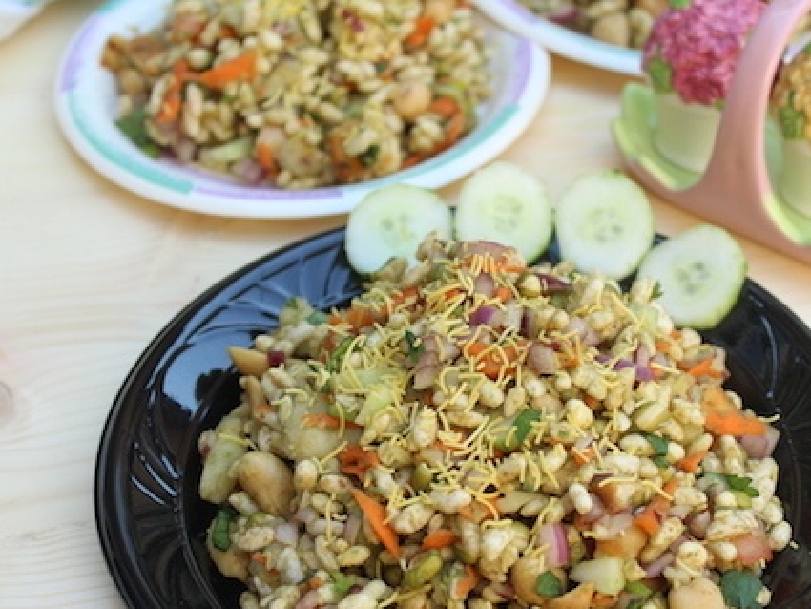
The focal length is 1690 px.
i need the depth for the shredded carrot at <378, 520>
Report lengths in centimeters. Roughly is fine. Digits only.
54

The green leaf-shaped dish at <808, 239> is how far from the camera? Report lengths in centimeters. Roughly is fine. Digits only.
69

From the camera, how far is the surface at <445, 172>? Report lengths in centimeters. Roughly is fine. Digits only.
71

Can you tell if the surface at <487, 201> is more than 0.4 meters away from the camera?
Yes.

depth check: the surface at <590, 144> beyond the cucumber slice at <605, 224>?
Yes.

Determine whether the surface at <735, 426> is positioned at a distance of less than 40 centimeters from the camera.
No.

